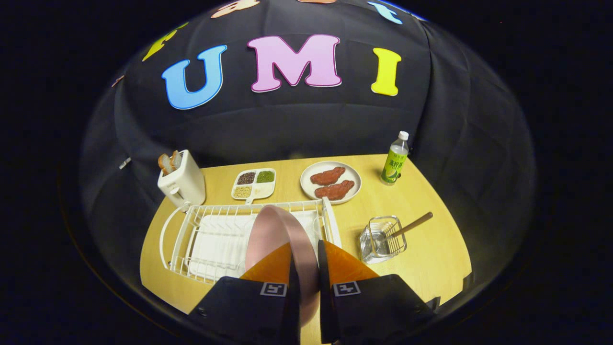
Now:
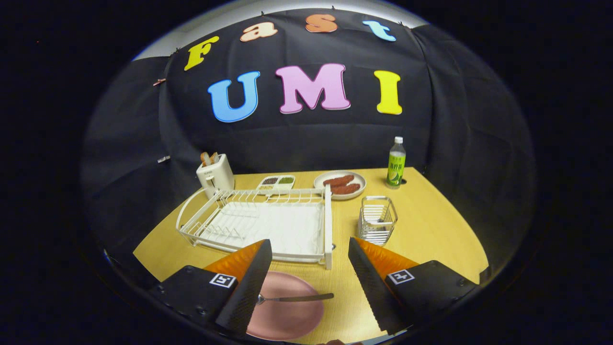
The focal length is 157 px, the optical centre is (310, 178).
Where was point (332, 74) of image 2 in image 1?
[322, 47]
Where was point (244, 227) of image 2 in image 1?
[232, 252]
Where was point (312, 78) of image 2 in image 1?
[296, 50]
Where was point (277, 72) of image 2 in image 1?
[249, 43]
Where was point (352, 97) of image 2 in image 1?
[344, 74]
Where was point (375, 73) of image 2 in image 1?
[374, 49]
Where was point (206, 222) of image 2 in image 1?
[188, 250]
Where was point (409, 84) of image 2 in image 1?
[408, 66]
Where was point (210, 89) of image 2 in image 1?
[164, 74]
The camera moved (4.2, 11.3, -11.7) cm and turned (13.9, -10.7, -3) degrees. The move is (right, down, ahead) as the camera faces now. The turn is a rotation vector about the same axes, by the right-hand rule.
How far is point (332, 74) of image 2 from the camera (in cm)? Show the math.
In image 1: (322, 47)
Lens distortion: too large to triangulate
Depth ≈ 59.5 cm
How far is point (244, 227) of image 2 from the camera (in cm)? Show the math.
In image 1: (232, 252)
Lens distortion: too large to triangulate
Depth ≈ 40.8 cm
